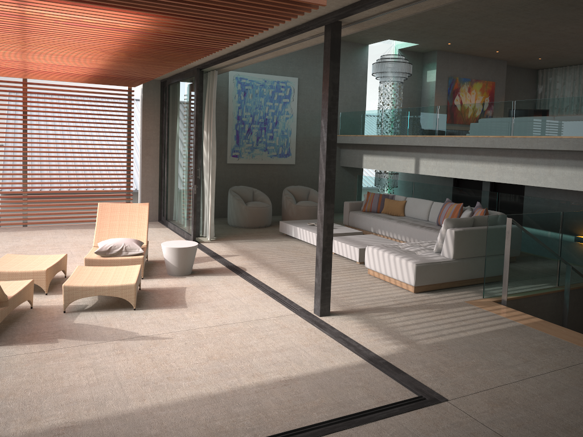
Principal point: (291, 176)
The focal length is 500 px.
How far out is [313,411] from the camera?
3.32 meters

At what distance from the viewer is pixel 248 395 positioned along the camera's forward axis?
3.51 meters

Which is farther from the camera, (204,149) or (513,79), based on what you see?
(513,79)

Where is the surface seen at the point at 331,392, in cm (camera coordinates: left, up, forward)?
(-28, -154, 359)

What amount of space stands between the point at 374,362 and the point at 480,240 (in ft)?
9.78

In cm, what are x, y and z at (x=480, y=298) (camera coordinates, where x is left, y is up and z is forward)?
(-222, -143, 590)

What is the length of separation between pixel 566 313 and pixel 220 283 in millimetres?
4358

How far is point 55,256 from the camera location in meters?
6.11

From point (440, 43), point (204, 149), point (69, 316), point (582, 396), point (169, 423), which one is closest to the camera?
point (169, 423)

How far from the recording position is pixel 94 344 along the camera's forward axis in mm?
4267

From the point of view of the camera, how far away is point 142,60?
658 centimetres

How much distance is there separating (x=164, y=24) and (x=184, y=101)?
4.55m

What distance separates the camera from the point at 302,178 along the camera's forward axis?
40.0 ft

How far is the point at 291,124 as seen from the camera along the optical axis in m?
11.9

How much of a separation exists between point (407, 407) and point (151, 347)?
7.04ft

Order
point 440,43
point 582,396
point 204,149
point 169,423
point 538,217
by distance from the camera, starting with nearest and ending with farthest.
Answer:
point 169,423, point 582,396, point 538,217, point 204,149, point 440,43

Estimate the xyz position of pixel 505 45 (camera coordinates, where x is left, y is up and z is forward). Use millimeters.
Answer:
(-5251, 3207, 12358)

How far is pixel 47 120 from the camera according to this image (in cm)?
959

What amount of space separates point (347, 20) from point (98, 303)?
12.7 ft

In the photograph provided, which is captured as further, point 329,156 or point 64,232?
point 64,232

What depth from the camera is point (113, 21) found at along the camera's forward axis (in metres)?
4.48

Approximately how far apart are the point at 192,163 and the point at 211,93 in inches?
49.5

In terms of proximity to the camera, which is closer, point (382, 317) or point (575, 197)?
point (382, 317)
